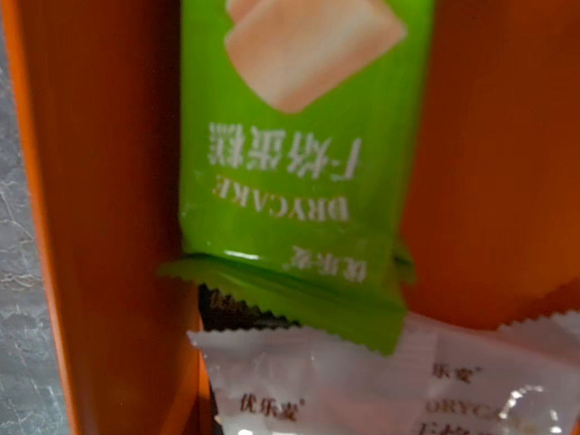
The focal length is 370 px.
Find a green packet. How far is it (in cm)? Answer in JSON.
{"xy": [304, 22], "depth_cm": 6.0}
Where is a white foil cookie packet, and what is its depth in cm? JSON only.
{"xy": [319, 404], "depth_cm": 8.9}
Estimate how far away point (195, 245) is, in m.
0.081
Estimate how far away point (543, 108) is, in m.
0.082
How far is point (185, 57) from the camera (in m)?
0.068
